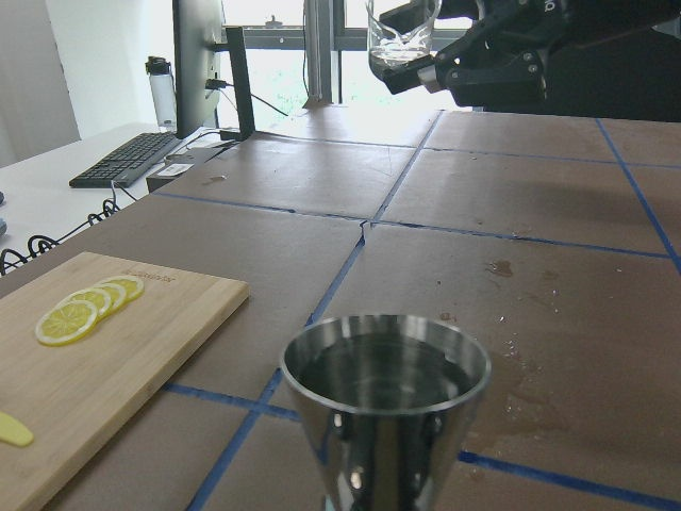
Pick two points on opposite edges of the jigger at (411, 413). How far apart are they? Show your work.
Physical size ≈ 3.7 cm
Edges: (299, 413), (474, 413)
Apparent size = 474 - 299 = 175 px
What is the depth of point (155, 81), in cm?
150.7
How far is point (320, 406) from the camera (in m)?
0.101
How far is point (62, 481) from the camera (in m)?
0.346
